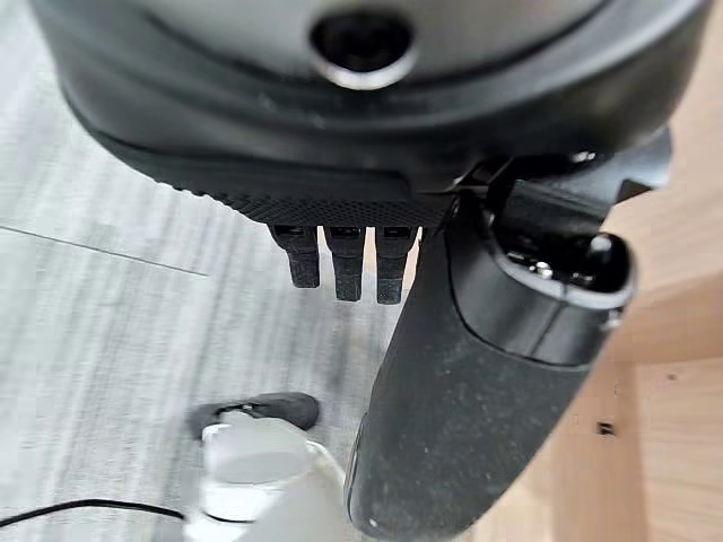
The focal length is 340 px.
For this image, is the camera closer to point column 155, row 192 or not, when compared with point column 382, row 478? (yes/no)
Answer:
No.
Quick one: point column 199, row 387 or point column 388, row 368, which is farther out from the camera?
Answer:
Point column 199, row 387.
Find the distance between point column 87, row 484 and the camera. Measure in meters.
Answer:
0.445 m.
